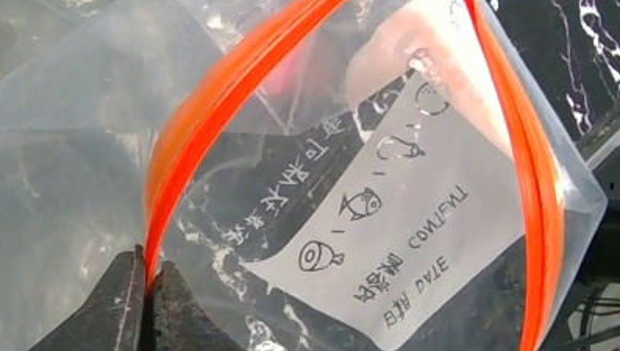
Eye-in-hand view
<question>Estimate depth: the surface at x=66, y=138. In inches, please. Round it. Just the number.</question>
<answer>12</answer>
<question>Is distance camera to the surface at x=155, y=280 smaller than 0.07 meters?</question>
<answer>nope</answer>
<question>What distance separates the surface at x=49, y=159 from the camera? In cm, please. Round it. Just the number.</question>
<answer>30</answer>
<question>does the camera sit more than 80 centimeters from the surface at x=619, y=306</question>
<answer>nope</answer>
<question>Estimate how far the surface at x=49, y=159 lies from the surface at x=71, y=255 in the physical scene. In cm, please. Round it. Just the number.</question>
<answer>5</answer>
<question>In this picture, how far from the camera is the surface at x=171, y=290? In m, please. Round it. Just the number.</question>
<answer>0.12</answer>
